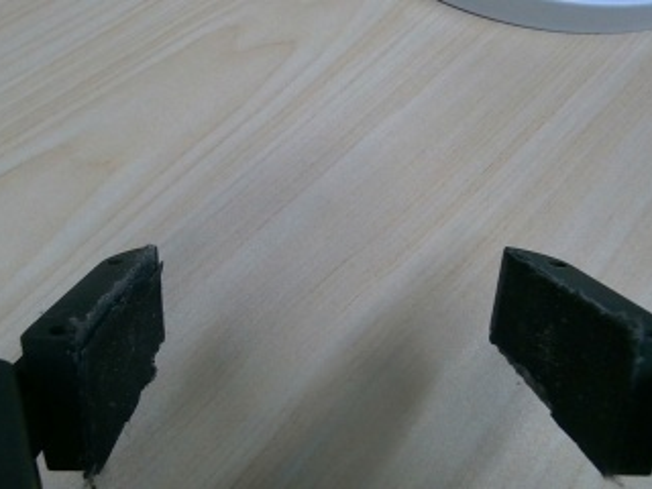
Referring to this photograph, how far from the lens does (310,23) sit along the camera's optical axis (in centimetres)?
17.1

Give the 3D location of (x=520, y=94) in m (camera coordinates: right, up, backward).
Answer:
(0.070, 0.054, -0.166)

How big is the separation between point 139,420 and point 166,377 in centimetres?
1.2

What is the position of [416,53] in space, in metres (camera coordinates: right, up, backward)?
(0.034, 0.072, -0.169)

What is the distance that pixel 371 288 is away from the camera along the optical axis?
13.0cm

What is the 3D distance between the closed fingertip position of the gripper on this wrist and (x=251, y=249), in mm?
29

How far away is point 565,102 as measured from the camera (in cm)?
16.6

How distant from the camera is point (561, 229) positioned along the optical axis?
5.70 inches

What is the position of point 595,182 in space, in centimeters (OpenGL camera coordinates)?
(8.9, 2.1, -15.3)

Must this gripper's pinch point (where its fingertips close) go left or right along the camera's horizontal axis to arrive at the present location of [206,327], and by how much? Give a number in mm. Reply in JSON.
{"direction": "left", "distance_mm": 33}

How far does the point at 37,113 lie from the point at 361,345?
0.434 feet

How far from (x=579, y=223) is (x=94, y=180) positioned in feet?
0.507

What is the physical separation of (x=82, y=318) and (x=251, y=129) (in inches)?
3.88

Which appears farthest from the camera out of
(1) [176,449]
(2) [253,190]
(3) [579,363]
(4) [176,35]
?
(4) [176,35]

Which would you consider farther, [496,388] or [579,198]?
[579,198]

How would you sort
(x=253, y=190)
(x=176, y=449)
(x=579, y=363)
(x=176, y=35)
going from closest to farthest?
(x=579, y=363) < (x=176, y=449) < (x=253, y=190) < (x=176, y=35)

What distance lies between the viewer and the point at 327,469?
0.110m

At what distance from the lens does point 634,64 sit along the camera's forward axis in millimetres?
177

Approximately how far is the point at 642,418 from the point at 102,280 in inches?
3.54

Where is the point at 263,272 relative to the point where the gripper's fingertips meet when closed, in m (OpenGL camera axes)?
(-0.018, 0.000, -0.015)

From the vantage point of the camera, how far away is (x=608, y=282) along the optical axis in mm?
139

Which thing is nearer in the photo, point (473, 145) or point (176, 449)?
point (176, 449)

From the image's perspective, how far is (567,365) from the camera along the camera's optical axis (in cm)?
8.1

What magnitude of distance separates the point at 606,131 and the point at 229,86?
0.437 feet

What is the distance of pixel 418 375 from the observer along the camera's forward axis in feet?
0.400

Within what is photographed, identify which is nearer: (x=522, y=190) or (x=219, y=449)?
(x=219, y=449)

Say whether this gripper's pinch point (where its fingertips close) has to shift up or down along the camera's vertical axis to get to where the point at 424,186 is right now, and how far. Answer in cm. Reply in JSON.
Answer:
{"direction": "up", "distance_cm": 2.6}
